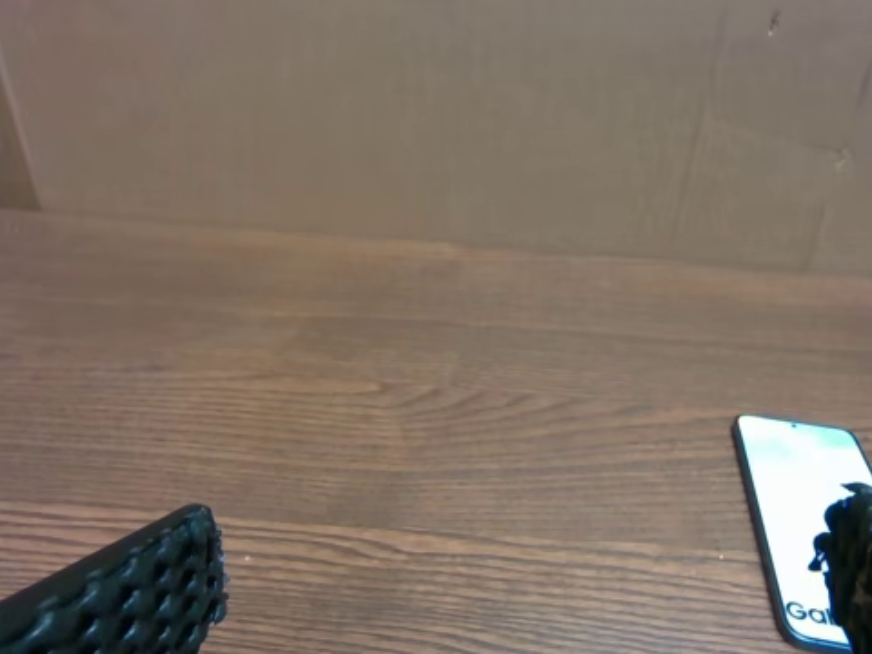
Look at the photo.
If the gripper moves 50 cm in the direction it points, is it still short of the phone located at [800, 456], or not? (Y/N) N.
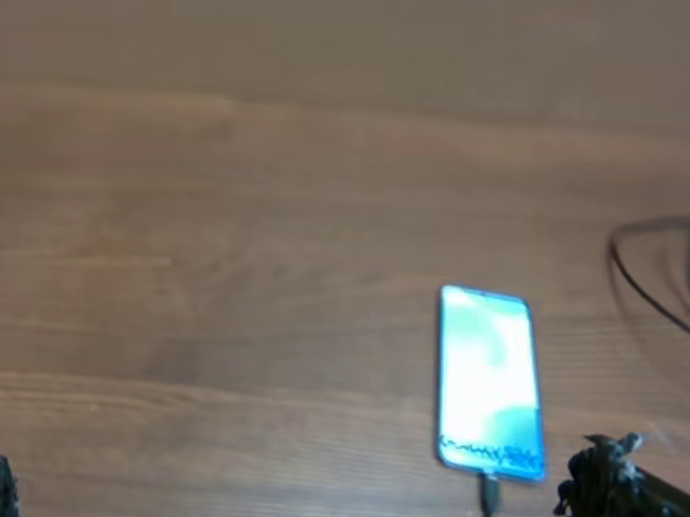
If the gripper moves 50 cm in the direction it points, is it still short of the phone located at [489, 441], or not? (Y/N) N.
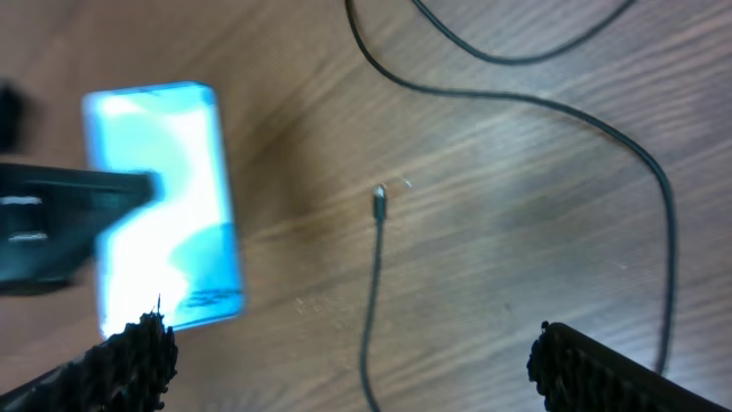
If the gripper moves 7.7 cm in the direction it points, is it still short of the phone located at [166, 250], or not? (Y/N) Y.
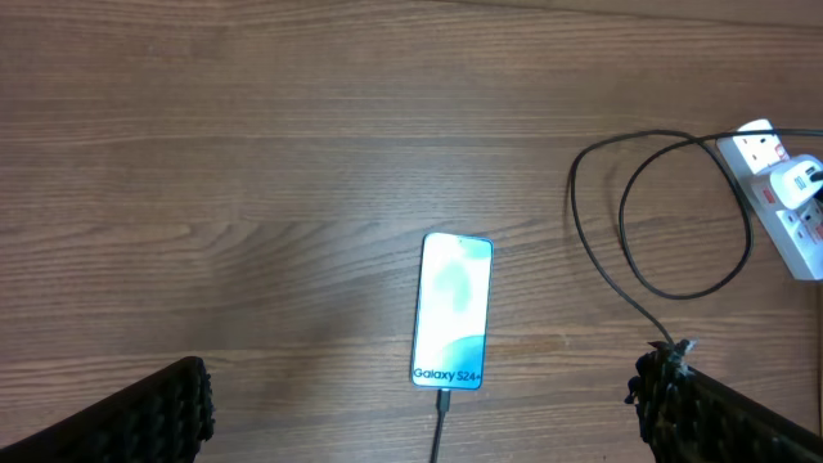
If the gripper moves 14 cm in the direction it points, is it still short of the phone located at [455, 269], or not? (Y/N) Y.
